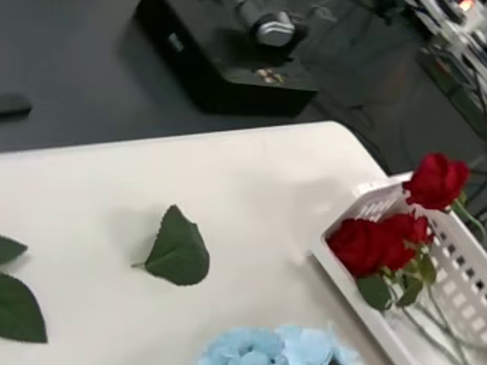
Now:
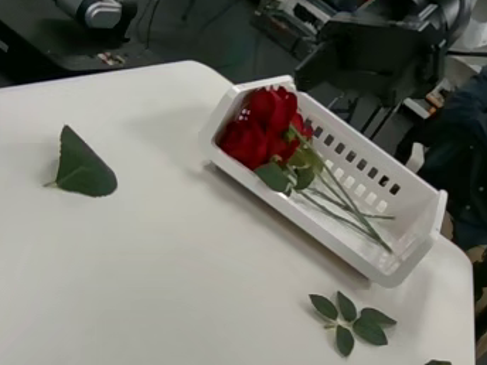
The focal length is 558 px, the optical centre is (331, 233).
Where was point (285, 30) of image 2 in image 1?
[447, 73]
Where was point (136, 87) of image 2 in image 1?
[267, 150]
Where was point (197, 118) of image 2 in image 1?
[319, 195]
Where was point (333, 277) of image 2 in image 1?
out of view
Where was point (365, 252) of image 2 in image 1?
out of view
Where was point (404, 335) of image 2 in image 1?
out of view
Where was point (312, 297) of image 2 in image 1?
out of view
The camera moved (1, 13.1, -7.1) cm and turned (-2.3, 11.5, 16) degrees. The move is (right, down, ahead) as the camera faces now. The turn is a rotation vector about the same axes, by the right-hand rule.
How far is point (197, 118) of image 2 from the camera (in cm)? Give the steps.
In image 1: (319, 195)
Lens distortion: small
Without the rotation = (319, 195) rotated by (2.3, -11.5, -16) degrees = (193, 192)
Disparity in y = 192 - 118 = 74 px
Pixels from centre = 192 - 233 = -41 px
Depth = (focal length * move down - pixels from centre * move ahead) / disparity = (558 * 13.1 - (-41) * (-7.1)) / 74 = (7309.8 - 291.1) / 74 = 7018.7 / 74 = 94.8 cm
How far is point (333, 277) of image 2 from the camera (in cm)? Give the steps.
In image 1: out of view, so can't triangulate
Depth by eye ≈ 78.2 cm
